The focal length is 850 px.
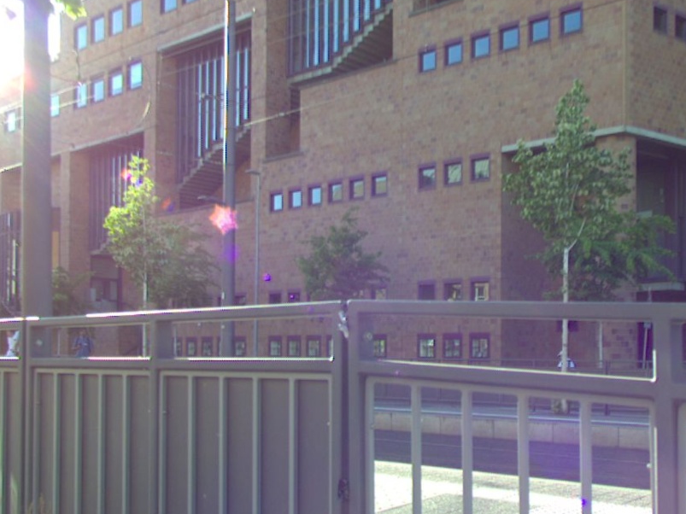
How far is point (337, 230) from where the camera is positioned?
31103mm

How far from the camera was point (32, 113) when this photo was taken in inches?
126

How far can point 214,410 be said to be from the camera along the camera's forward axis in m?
17.1

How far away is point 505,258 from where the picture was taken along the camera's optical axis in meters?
30.7

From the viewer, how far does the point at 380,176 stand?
3457 cm

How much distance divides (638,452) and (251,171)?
1194 inches

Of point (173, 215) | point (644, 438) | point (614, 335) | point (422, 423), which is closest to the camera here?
point (644, 438)

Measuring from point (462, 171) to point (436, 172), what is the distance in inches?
49.1

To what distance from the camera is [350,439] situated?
13.5 m

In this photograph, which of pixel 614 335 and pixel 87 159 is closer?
pixel 614 335

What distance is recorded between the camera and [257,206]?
39387mm

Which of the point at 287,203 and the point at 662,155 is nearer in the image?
the point at 662,155

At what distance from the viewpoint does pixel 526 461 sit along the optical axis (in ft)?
34.4

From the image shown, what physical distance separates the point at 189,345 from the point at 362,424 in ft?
41.5

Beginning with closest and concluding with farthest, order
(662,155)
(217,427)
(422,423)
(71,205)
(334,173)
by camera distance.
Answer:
(422,423), (217,427), (662,155), (334,173), (71,205)

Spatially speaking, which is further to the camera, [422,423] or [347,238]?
[347,238]

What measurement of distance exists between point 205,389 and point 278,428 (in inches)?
265

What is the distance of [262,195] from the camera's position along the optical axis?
3916cm

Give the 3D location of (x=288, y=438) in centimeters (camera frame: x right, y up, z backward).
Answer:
(-86, -279, -1329)

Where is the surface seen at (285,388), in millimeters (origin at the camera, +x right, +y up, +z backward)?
(-1328, -2980, -19755)

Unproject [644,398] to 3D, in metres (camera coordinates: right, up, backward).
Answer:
(5.15, -2.34, -14.35)

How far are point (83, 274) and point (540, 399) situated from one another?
131ft

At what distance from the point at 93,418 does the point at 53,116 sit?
50.4 ft
